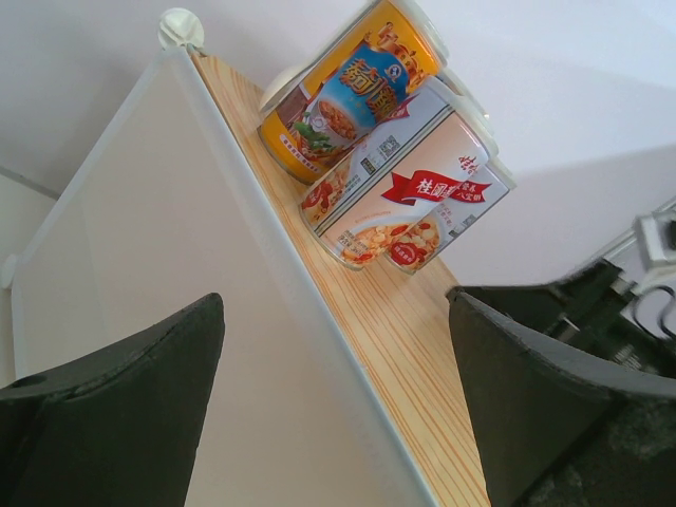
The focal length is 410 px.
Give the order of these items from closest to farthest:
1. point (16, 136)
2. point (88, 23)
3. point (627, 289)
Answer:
point (627, 289)
point (88, 23)
point (16, 136)

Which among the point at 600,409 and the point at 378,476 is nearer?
the point at 600,409

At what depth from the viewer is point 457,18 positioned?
1.752ft

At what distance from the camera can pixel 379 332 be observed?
0.761 ft

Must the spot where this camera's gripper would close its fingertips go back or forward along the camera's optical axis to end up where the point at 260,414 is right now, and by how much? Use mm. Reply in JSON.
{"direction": "forward", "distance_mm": 36}

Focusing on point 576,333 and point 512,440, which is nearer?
point 512,440

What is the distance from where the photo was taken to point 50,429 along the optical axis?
0.062 metres

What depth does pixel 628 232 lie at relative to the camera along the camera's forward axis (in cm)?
91.8

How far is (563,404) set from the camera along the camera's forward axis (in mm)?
72

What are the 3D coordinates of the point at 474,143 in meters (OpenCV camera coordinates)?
(0.077, -0.064, 0.236)

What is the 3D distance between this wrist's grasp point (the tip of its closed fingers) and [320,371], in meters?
0.039

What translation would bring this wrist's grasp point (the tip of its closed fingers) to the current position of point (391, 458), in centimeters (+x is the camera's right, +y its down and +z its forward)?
(2.0, 5.5, -0.3)

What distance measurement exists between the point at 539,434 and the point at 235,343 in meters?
0.156

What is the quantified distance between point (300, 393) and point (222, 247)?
0.096m

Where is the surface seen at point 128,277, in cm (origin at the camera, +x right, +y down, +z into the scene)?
(-14.6, 1.6, 28.1)

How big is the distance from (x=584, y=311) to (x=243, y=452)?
25.1cm

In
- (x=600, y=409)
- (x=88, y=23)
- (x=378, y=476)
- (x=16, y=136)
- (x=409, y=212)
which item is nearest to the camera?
(x=600, y=409)

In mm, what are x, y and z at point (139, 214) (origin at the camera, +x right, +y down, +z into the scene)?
(-143, -28, 290)

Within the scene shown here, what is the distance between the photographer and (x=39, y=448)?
0.060 metres

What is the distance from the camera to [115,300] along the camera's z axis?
0.285 metres

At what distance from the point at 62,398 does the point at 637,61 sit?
0.833 metres

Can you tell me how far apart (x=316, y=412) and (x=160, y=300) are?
5.39 inches

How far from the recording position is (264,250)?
20.8cm

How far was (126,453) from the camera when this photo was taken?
0.273 ft

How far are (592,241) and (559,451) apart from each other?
0.994 m

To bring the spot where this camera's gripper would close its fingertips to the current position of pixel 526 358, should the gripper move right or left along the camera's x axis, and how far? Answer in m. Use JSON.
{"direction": "right", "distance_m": 0.042}

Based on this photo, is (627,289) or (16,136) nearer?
(627,289)
